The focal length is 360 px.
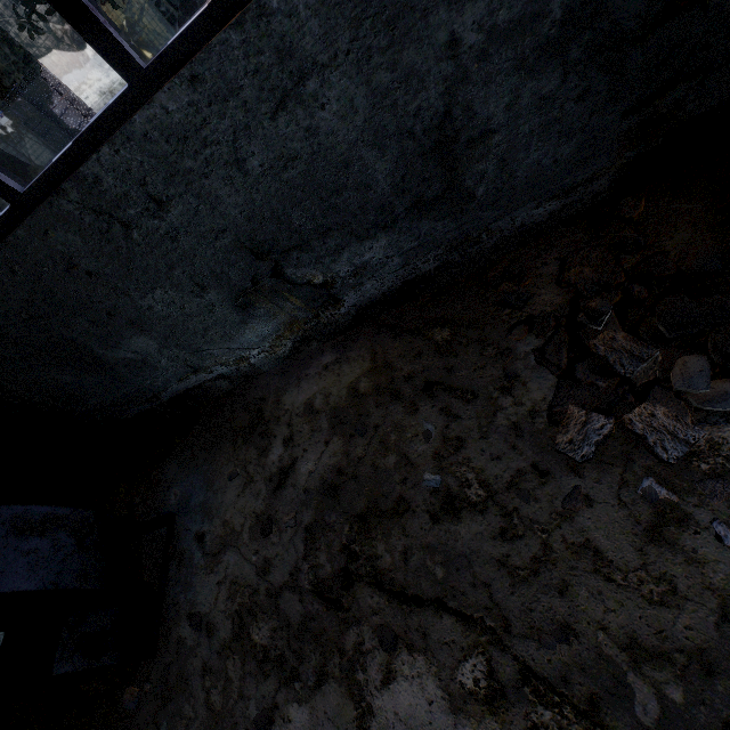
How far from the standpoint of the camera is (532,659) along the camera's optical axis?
221cm

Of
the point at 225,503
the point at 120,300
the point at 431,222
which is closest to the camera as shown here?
the point at 431,222

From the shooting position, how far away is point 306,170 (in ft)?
8.71

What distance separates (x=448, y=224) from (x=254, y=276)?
1813 mm

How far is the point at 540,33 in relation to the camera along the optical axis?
2.18m

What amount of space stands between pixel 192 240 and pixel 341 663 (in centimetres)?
348

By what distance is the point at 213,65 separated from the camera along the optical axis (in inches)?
82.6

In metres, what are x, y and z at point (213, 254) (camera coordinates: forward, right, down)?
(3.13, -1.30, -0.94)

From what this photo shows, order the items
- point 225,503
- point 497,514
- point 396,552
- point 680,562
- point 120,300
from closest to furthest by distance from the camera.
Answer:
point 680,562 → point 497,514 → point 396,552 → point 120,300 → point 225,503

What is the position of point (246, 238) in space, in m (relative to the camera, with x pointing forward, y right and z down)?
(3.05, -0.99, -1.05)

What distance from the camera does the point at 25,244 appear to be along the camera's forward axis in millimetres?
2822

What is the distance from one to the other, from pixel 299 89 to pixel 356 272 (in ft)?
5.01

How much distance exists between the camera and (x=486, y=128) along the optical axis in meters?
2.59

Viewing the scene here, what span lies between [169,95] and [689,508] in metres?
3.94

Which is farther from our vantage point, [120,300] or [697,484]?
[120,300]

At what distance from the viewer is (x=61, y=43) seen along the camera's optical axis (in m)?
18.2

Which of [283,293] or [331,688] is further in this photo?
[283,293]

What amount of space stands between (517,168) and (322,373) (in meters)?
2.68

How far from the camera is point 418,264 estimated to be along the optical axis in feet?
11.6

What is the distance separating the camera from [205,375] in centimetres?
454

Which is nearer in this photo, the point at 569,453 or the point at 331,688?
the point at 569,453

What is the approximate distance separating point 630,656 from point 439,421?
181 cm

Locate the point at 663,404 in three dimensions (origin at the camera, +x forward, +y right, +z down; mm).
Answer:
(2424, 1981, 261)
